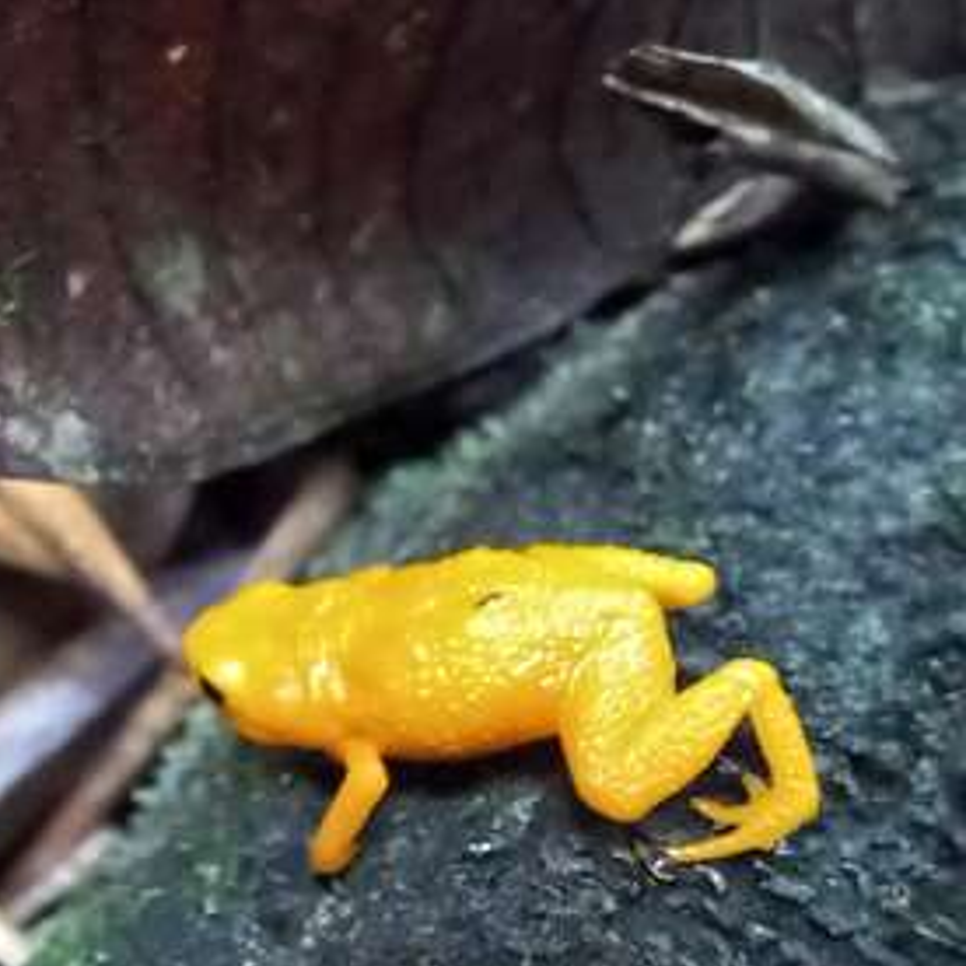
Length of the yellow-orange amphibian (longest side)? 0.7 in
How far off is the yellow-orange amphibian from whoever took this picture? 3.1 in
